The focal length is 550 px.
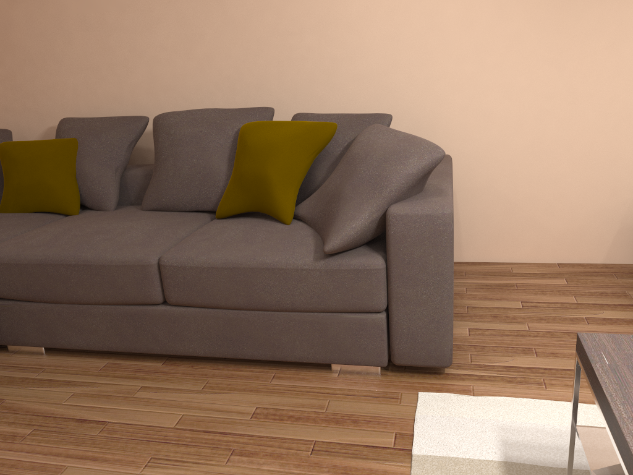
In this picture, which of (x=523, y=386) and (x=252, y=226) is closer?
(x=523, y=386)

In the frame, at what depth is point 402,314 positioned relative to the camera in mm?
2264

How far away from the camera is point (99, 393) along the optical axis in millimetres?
2422

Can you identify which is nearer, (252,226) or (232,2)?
(252,226)

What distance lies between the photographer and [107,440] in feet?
6.90

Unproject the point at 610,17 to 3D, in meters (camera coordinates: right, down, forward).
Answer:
(1.62, -1.21, 3.01)

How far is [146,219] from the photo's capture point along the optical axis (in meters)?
2.98

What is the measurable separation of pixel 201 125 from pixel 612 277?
2.55 metres

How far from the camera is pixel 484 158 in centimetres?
340

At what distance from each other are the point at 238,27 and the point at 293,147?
1255 millimetres

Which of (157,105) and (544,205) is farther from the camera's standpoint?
(157,105)

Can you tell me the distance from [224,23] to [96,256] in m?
1.80

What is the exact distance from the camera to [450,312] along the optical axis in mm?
2224

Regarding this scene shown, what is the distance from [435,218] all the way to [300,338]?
31.4 inches

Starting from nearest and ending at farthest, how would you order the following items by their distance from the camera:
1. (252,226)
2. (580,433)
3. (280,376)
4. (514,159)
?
(580,433) < (280,376) < (252,226) < (514,159)

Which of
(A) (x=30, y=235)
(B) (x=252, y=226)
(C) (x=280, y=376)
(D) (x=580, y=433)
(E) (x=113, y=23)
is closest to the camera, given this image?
(D) (x=580, y=433)

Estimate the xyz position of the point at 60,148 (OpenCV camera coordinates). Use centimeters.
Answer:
(-159, -55, 339)

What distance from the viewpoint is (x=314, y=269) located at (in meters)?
2.28

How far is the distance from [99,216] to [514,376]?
238cm

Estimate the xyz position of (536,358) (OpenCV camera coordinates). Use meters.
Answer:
(0.98, 0.54, 2.44)

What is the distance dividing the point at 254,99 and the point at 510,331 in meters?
2.14

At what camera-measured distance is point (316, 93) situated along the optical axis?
11.5 feet

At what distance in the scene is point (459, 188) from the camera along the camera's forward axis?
3487mm
